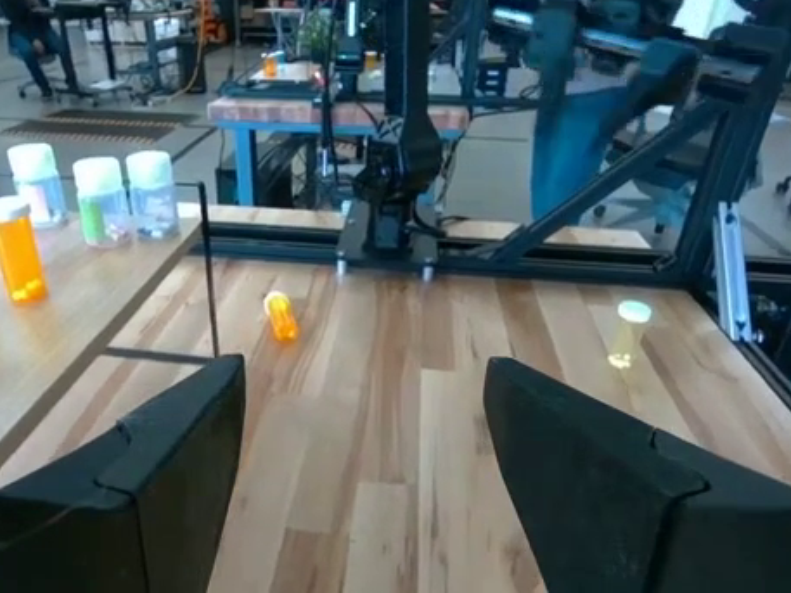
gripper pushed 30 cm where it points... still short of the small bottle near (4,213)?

No.

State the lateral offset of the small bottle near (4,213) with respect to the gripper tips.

Left: 0.199 m.

